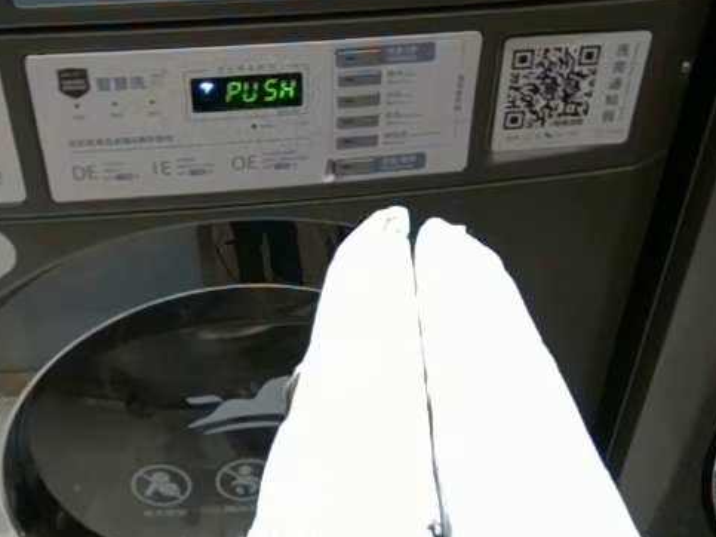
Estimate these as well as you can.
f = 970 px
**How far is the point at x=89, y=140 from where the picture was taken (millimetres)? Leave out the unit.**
601

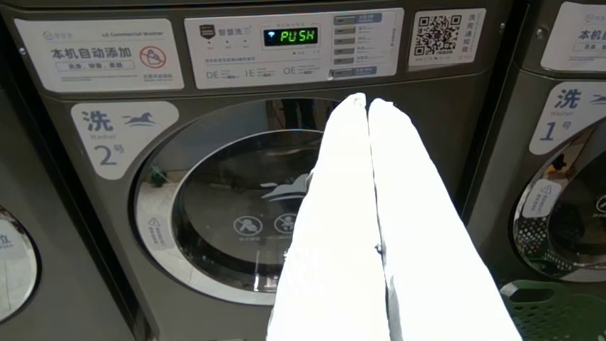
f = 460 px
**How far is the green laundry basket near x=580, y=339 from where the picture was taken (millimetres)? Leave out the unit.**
1082

